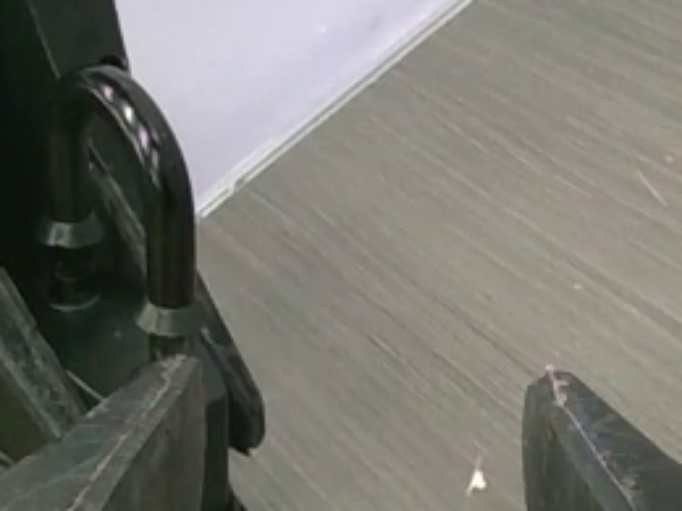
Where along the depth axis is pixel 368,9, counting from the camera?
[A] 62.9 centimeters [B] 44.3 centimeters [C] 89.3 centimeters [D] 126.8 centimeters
C
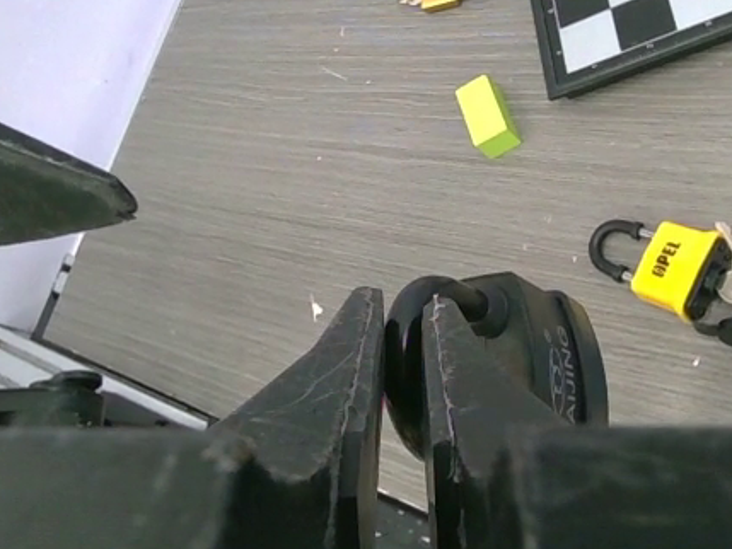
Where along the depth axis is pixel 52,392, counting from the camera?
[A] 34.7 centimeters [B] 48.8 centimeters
B
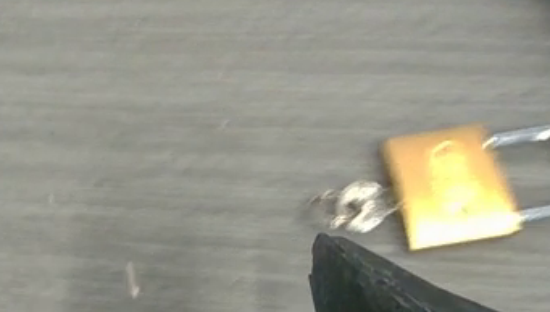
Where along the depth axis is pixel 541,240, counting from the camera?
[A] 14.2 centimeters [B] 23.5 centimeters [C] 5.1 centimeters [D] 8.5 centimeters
B
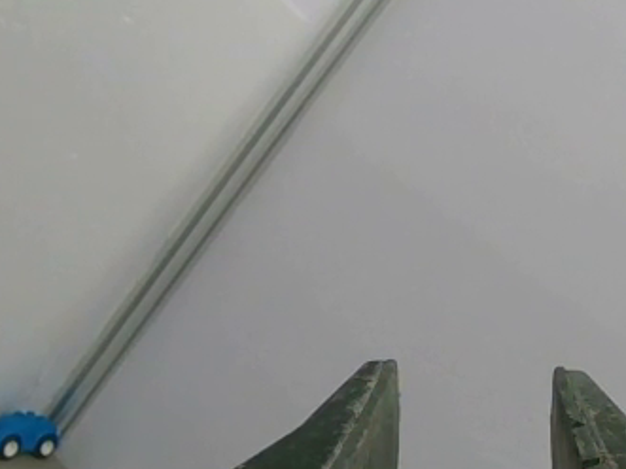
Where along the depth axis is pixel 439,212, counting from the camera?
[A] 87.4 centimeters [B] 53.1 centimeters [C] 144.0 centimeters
A
